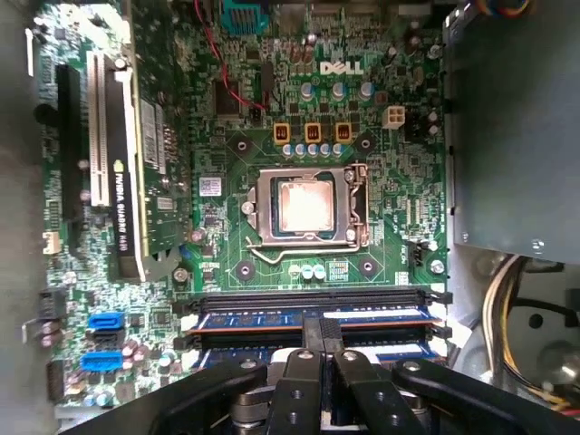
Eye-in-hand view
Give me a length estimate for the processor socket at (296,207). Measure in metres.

I make the processor socket at (296,207) about 0.072 meters.

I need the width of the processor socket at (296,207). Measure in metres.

About 0.051 meters, judging by the image.

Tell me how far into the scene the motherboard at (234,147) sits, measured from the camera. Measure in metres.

It's roughly 0.215 meters from the lens.

